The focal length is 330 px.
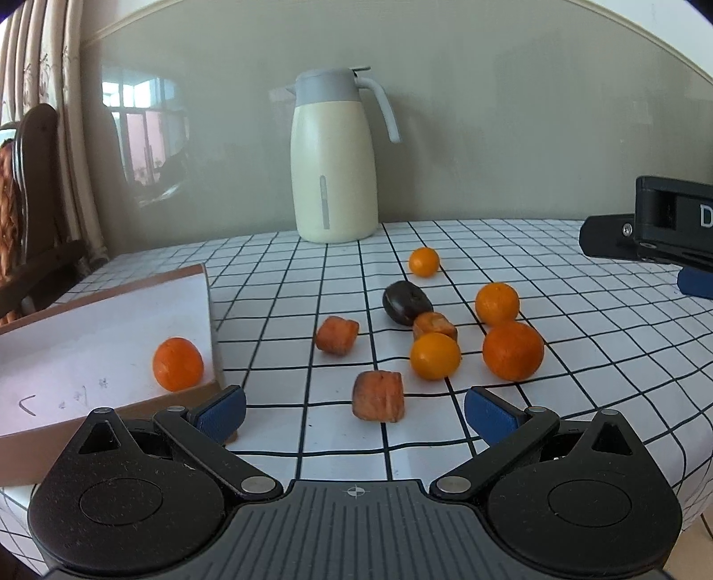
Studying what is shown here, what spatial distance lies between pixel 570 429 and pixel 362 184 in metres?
0.457

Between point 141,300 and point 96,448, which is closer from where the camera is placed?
point 96,448

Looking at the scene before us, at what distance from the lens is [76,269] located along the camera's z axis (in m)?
0.547

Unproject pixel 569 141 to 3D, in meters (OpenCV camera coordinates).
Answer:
(0.461, -0.359, 0.545)

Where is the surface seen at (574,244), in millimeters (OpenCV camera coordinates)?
(357, -104, 455)

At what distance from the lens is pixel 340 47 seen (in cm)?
47.3

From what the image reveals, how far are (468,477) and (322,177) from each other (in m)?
0.455

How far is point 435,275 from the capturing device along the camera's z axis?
0.375 metres

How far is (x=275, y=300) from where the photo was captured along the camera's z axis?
1.134 ft

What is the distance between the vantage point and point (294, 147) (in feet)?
1.492

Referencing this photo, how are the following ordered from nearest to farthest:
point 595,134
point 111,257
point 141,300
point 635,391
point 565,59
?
point 635,391, point 141,300, point 565,59, point 595,134, point 111,257

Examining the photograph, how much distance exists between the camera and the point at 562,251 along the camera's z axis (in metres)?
0.429

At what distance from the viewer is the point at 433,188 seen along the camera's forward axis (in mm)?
596

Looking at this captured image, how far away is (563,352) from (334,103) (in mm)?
425

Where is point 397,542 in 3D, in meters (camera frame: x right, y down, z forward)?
(0.007, 0.039, 0.046)

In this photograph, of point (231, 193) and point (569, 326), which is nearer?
point (569, 326)

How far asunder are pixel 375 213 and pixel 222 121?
0.351 metres

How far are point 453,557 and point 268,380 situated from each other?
205mm

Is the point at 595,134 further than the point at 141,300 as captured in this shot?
Yes

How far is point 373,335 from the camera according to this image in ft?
0.901

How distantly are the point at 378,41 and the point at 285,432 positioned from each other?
2.083ft

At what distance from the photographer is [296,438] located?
0.181 meters

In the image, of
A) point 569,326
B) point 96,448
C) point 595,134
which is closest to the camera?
point 96,448
